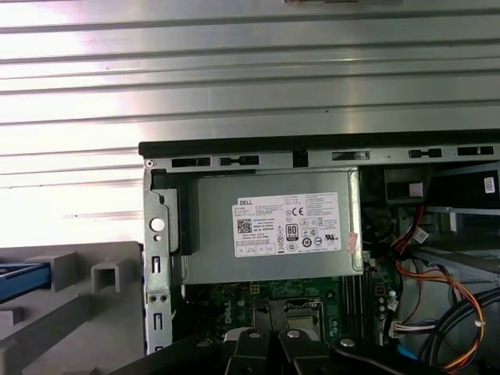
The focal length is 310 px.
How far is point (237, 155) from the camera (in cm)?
21.4
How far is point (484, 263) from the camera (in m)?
0.262
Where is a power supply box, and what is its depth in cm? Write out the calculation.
Location: (273, 226)
Endpoints: (267, 174), (273, 279)
Span in the image = √((273 − 267)² + (279 − 174)²) = 105 px
Actual span ≈ 7.5 cm
Distance from the camera = focal length × actual span / span in the image = 310 × 7.5 / 105 = 22.1 cm
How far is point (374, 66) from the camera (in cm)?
39.0
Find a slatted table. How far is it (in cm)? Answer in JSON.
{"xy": [250, 78], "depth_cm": 38.6}
